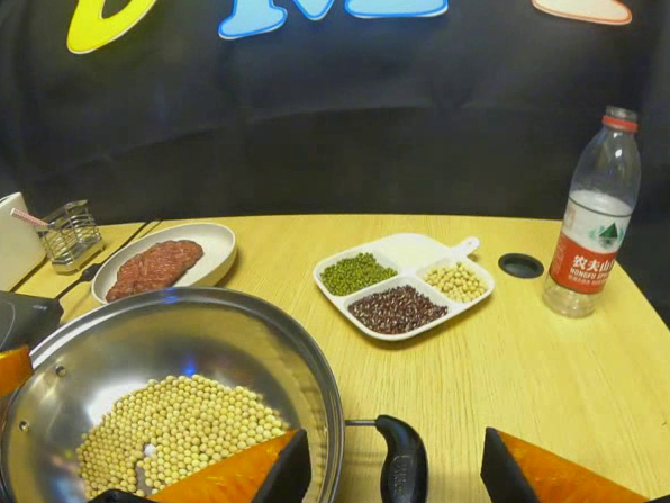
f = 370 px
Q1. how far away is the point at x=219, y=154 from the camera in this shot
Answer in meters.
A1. Approximately 0.605 meters.

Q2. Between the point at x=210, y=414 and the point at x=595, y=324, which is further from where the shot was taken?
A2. The point at x=595, y=324.

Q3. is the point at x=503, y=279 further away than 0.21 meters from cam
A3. Yes.

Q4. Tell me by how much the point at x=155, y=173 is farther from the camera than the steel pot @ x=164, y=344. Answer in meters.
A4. Approximately 0.373 meters.

